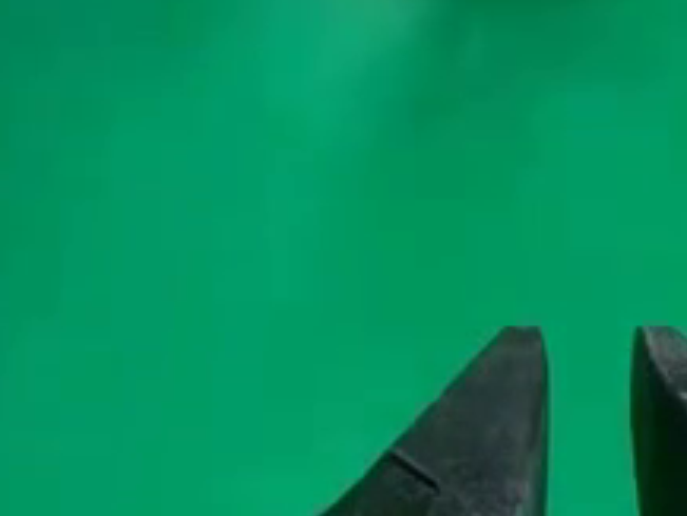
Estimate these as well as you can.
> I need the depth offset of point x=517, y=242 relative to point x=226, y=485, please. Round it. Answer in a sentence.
My estimate is 0.06 metres.
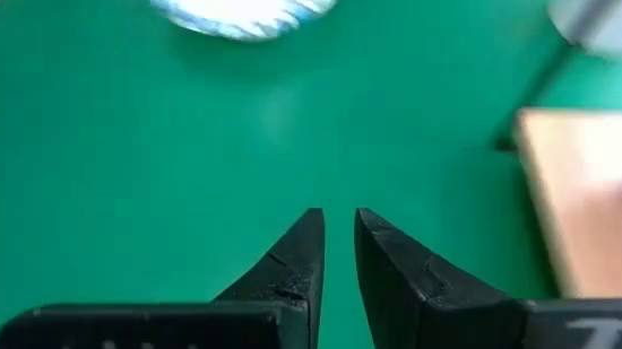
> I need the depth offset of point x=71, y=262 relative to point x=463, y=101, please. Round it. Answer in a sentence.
My estimate is -0.07 metres.
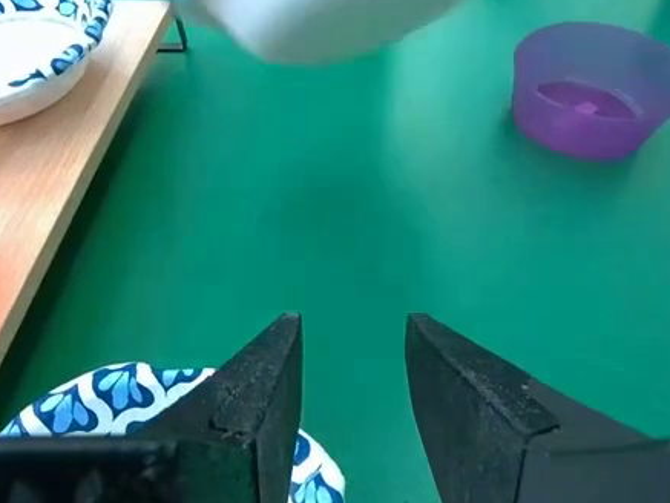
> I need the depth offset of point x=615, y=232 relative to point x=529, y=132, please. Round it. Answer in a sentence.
My estimate is -0.05 metres.
